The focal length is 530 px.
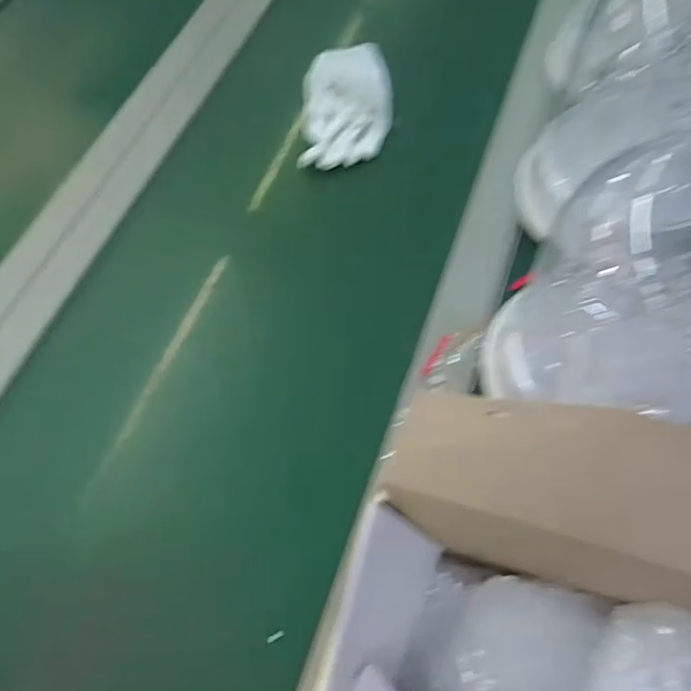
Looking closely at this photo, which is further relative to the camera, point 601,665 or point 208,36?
point 208,36

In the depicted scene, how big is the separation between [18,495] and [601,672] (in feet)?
1.511

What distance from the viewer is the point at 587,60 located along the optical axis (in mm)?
333

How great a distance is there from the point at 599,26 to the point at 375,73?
0.818ft

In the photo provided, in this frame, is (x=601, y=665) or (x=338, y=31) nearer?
(x=601, y=665)

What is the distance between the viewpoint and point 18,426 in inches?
18.03

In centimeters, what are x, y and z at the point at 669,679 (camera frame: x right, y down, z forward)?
(14.1, 14.6, 23.1)

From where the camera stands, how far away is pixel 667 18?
29.0 cm

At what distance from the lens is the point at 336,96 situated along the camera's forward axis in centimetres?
51.4

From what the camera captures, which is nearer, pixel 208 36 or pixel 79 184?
pixel 79 184

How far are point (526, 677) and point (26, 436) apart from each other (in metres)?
0.433

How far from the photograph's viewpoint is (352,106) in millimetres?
510

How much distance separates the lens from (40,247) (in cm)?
48.4

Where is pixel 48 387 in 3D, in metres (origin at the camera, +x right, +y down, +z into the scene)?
(-0.270, 0.038, 0.480)

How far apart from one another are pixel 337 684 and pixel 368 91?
1.599 ft

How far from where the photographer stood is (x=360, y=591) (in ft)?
0.763

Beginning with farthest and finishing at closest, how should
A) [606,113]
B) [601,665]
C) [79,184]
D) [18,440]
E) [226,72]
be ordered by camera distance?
[226,72] → [79,184] → [18,440] → [606,113] → [601,665]

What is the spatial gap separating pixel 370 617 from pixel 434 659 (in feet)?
0.169

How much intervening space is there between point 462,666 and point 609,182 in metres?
0.240

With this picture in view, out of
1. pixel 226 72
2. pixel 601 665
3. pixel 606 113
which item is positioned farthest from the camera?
pixel 226 72

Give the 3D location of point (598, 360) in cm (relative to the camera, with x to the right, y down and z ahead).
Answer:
(16.4, 1.0, 34.5)

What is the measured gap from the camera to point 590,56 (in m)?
0.330

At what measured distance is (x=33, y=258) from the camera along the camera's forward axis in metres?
0.477
